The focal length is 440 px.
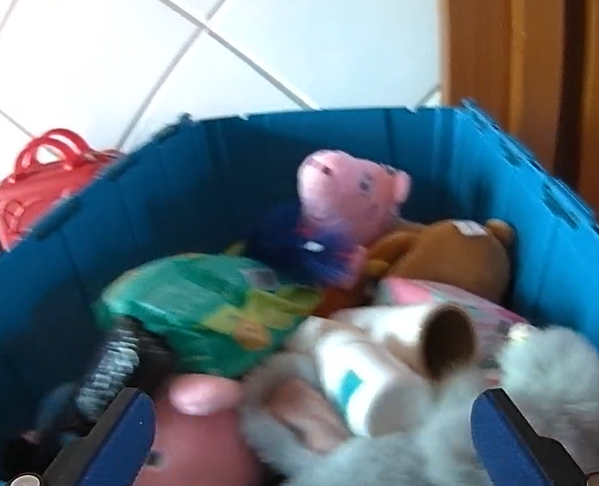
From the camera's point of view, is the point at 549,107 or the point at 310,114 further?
the point at 549,107

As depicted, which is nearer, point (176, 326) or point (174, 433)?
point (174, 433)

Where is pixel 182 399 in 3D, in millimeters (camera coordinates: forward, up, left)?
(176, -67, 51)

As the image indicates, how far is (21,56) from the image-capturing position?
0.76 metres

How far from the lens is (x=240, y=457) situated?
0.565 feet

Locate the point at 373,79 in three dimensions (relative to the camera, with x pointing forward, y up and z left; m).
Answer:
(0.785, 0.311, -0.137)

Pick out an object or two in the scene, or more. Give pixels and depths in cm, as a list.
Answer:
- grey plush (437, 469): 11.6 cm
- white bottle (362, 390): 15.9 cm
- blue bin (559, 240): 24.9 cm

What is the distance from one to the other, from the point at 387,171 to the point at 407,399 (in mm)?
271

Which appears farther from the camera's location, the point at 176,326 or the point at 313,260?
the point at 313,260

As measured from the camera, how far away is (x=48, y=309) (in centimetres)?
28.5

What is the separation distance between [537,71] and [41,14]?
96.1 centimetres

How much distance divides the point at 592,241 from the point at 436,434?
0.518 feet

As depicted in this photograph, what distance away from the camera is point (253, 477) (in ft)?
0.57

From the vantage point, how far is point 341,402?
169mm

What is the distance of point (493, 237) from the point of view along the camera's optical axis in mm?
328

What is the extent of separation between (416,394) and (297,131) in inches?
18.98

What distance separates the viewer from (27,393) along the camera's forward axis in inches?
9.76

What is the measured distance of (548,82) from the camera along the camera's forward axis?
617mm
